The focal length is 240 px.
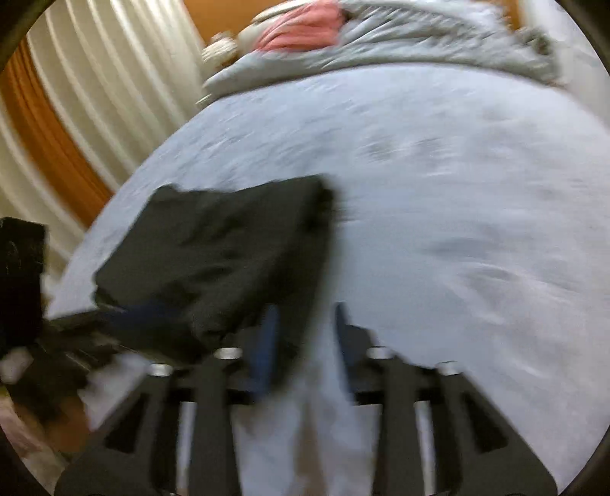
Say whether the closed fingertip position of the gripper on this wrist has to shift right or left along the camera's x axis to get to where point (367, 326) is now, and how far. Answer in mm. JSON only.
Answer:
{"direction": "right", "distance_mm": 40}

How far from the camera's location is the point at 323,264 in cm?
18.0

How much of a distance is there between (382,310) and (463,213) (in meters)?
0.113

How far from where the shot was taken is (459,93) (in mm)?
327

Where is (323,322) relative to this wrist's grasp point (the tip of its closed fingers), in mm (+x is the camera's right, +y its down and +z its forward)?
(12, 13, 23)

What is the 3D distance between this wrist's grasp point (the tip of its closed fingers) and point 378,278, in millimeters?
62

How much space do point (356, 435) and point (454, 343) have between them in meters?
0.080

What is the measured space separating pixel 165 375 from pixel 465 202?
0.239 meters

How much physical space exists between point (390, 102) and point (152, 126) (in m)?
1.528

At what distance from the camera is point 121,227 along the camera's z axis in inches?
15.33

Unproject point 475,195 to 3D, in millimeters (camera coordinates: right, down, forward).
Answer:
(162, -51, 173)

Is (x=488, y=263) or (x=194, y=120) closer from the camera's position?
(x=488, y=263)

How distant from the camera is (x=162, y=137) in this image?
1.255 meters

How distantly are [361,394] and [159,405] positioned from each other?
6.5 centimetres

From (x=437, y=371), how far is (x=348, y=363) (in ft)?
0.111

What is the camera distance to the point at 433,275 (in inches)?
5.76

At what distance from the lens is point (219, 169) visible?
1.189ft

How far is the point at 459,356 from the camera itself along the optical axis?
0.353ft

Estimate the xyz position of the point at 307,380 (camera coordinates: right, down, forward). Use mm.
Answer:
(2, 83, 131)

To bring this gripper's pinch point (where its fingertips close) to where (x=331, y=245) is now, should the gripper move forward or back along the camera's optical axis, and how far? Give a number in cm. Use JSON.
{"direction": "forward", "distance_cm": 6.2}

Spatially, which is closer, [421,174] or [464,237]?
[464,237]

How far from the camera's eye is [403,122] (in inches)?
11.36

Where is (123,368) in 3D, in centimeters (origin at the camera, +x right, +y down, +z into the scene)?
(-19.8, 13.1, 17.3)

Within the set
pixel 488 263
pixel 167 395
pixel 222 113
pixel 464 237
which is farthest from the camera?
pixel 222 113

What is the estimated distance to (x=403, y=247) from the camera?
6.63 inches

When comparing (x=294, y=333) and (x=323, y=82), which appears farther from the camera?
(x=323, y=82)

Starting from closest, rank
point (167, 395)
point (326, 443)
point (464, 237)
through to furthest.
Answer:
point (167, 395) < point (326, 443) < point (464, 237)
